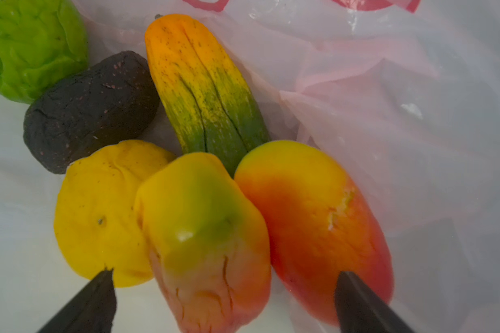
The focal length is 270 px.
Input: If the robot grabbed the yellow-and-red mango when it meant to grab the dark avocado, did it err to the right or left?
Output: Right.
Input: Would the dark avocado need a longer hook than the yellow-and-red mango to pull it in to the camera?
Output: Yes.
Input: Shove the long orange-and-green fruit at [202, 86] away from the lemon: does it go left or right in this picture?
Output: Right.
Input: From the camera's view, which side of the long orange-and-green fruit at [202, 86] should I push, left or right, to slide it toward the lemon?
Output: Right.
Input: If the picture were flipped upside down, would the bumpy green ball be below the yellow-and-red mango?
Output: Yes.
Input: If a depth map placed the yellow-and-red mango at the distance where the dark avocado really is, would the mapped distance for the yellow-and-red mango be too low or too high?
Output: Too high.
